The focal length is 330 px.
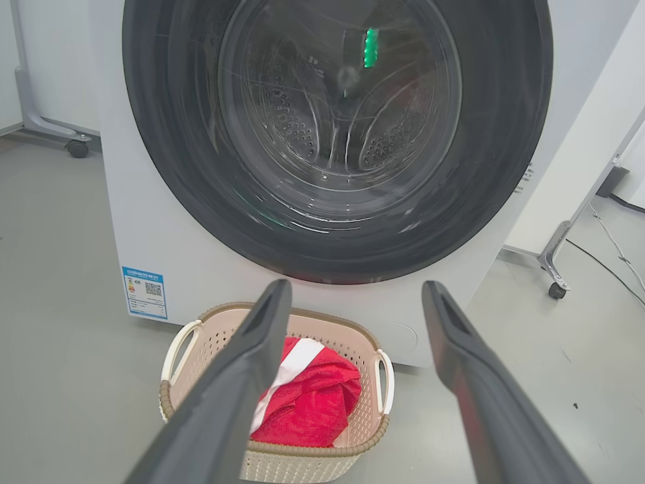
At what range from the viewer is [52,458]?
1.265ft

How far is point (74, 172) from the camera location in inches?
37.97

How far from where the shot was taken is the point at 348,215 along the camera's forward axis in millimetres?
465

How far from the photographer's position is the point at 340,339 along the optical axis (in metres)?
0.53

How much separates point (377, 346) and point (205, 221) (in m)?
0.31

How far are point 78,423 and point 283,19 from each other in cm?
55.0

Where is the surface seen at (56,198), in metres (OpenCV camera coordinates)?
(-0.629, -0.103, 0.847)

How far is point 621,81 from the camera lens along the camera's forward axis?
80.3 cm

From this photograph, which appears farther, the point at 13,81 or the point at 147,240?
the point at 13,81

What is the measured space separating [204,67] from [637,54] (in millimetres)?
1079

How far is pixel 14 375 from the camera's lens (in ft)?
1.49

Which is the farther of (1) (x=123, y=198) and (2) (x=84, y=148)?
(2) (x=84, y=148)

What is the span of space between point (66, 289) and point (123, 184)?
25.9 cm

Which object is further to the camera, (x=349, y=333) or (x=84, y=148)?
(x=84, y=148)

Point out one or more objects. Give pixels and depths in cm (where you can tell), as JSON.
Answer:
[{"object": "cream basket", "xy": [369, 431]}, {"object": "washing machine", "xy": [154, 243], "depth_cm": 54.0}, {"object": "wheeled frame leg", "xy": [553, 269]}, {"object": "steel drum", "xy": [335, 128], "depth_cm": 45.7}]

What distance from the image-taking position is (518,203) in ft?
1.44

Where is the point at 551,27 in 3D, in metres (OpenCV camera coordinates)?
(0.232, -0.220, 0.309)

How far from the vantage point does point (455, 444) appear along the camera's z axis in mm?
528
